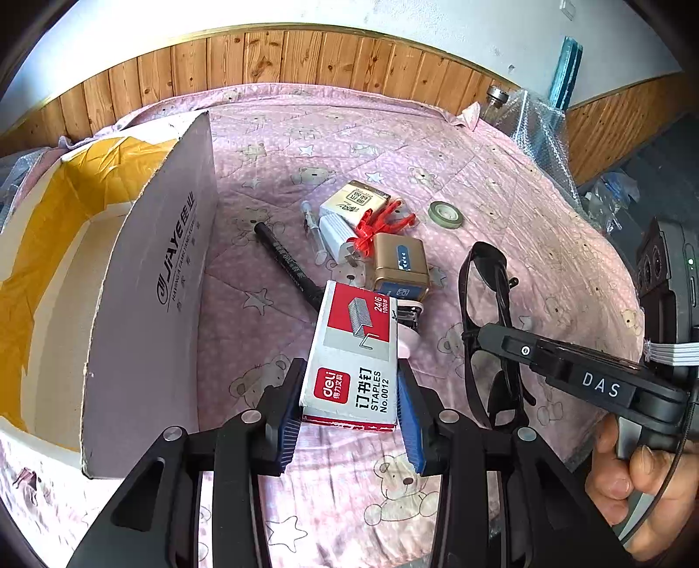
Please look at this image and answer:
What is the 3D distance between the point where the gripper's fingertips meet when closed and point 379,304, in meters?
0.034

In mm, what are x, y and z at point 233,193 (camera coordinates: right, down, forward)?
(-148, -131, 304)

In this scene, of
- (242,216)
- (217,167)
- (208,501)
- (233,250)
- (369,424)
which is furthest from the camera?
(217,167)

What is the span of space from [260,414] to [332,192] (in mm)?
303

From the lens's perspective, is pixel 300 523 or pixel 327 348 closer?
pixel 327 348

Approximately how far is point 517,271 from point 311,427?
1.010ft

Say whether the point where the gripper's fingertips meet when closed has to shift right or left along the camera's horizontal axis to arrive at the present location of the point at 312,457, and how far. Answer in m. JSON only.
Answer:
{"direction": "left", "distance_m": 0.025}

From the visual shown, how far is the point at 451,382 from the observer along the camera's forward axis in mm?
206

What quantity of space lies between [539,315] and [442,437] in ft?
0.931

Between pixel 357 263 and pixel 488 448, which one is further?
pixel 357 263

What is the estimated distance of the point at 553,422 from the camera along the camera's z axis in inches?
7.40

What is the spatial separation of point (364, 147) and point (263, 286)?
328 millimetres

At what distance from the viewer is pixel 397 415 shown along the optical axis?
9.7 centimetres

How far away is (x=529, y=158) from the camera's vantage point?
559mm

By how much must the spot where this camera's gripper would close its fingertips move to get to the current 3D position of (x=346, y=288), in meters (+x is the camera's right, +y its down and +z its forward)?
(-0.001, -0.039, 0.004)

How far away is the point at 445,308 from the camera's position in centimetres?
25.3

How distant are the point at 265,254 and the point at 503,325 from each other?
0.221m

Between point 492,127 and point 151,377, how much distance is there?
0.910 m

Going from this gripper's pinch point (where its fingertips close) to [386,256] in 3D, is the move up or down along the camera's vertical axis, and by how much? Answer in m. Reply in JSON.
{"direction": "up", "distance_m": 0.067}

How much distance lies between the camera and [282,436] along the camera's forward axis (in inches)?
2.88

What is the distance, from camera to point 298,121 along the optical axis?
466 mm

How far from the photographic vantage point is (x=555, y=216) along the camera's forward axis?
0.449 metres

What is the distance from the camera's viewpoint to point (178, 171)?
0.152 meters

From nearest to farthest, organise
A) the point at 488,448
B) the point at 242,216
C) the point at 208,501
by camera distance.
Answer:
the point at 488,448 < the point at 208,501 < the point at 242,216

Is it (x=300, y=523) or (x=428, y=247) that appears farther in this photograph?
(x=428, y=247)

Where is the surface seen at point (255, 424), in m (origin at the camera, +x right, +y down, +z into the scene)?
(-0.029, 0.040, 0.074)

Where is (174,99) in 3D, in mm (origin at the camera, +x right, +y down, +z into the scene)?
(-428, -480, 415)
